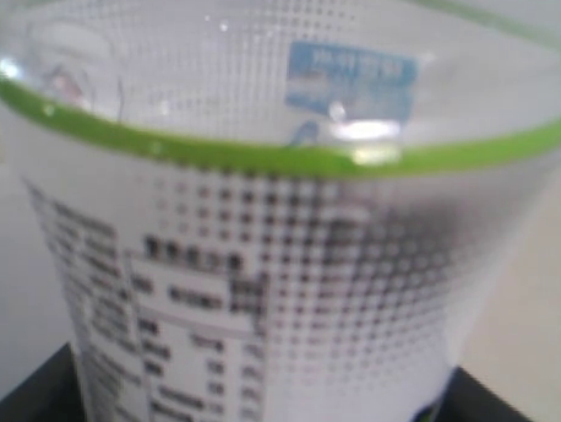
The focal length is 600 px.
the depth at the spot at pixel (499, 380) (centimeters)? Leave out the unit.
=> 23.3
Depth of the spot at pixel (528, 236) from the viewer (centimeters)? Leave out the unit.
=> 32.7
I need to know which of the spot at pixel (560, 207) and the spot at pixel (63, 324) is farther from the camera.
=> spot at pixel (560, 207)
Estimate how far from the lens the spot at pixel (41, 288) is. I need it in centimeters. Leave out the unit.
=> 24.5
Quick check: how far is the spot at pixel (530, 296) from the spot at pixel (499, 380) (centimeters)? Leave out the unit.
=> 6.3
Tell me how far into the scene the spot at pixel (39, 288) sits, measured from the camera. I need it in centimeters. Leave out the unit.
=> 24.5
